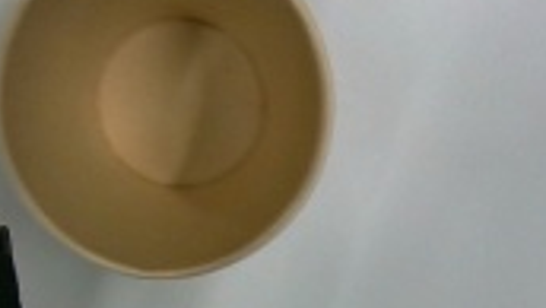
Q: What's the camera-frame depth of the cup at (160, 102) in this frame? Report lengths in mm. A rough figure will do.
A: 228 mm
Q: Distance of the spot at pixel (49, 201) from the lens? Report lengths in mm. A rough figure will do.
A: 156 mm
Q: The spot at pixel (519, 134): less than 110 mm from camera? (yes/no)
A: no
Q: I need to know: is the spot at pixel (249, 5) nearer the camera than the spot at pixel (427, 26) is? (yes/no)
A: yes
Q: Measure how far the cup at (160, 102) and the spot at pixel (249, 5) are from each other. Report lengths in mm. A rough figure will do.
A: 58 mm
